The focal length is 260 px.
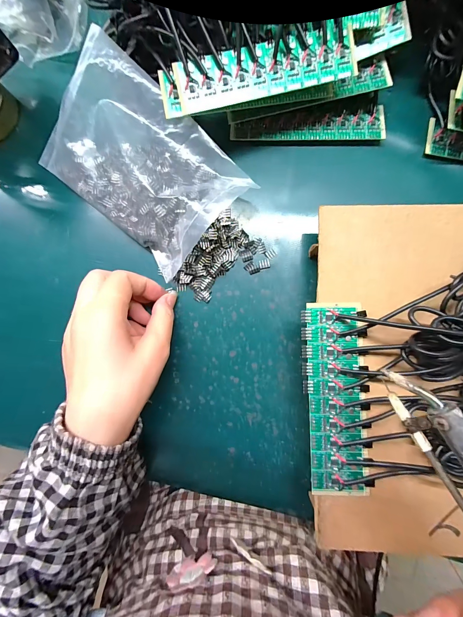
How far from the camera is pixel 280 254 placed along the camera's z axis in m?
0.244

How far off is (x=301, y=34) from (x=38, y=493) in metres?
0.376

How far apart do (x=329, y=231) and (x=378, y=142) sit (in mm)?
117

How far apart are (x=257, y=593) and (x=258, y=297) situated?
0.720 feet

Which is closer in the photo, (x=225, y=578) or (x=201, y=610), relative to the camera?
(x=201, y=610)

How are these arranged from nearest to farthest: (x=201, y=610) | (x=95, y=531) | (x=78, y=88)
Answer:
(x=201, y=610) → (x=95, y=531) → (x=78, y=88)

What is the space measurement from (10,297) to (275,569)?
0.383 m

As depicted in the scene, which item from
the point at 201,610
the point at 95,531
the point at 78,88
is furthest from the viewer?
the point at 78,88

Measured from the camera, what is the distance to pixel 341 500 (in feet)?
0.636

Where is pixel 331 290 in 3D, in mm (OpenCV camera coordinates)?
(78, -14, 206)

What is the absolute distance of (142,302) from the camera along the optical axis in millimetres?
238

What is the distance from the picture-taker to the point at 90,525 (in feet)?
0.588

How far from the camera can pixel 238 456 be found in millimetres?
234

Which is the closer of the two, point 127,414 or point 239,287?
point 127,414

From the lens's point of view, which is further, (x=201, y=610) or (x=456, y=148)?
(x=456, y=148)

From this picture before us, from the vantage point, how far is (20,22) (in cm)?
26.7

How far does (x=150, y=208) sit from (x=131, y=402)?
0.523 feet

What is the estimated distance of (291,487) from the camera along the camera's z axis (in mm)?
228

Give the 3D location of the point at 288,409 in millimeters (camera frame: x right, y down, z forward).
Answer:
(51, 90, 235)

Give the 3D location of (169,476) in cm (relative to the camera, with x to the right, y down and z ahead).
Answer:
(-5.5, 15.0, 23.6)

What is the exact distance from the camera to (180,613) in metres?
0.168

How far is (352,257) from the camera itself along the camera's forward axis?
0.677 feet

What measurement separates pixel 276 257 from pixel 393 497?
0.681ft
